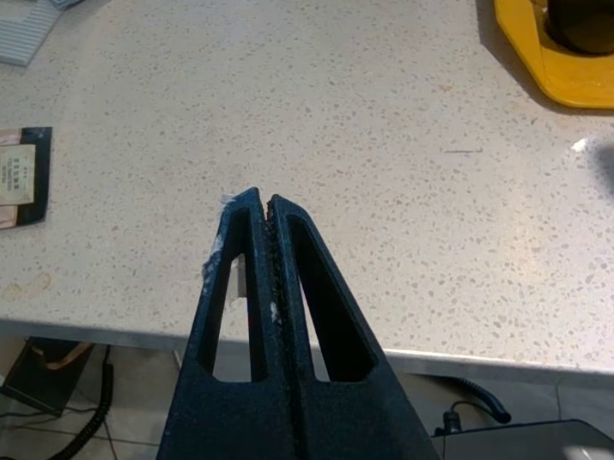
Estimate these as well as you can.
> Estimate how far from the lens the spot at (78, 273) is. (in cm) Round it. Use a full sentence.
The spot at (78, 273) is at a depth of 37 cm.
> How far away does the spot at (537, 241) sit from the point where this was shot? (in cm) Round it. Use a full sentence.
The estimated depth of the spot at (537, 241) from the camera is 39 cm.
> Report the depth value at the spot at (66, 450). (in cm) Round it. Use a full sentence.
The range from the camera to the spot at (66, 450) is 107 cm.
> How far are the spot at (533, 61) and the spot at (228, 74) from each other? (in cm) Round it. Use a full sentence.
Measured in 3D, the distance from the spot at (533, 61) to the spot at (228, 74) is 23 cm.
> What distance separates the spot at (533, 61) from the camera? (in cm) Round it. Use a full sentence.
The distance from the camera to the spot at (533, 61) is 44 cm.
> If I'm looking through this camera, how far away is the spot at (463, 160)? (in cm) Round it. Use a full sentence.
From the lens, the spot at (463, 160) is about 42 cm away.
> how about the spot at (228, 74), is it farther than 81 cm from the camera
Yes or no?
No.
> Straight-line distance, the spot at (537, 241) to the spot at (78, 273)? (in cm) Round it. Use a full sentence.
In the real scene, the spot at (537, 241) and the spot at (78, 273) are separated by 31 cm, point to point.
